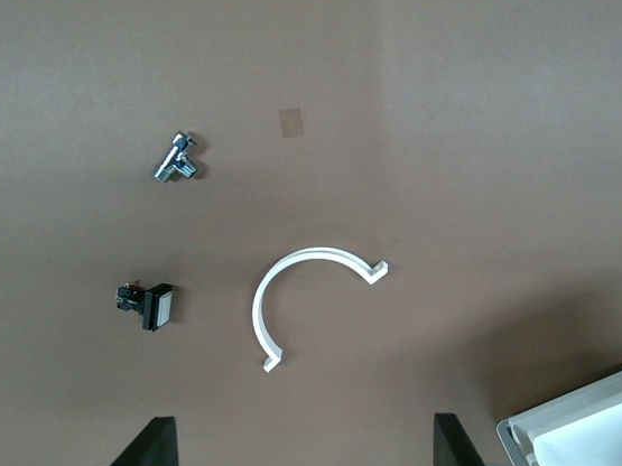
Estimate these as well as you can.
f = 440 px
Is the white curved strip inside 200 millimetres of the manipulator's finger tips? (Y/N)

N.

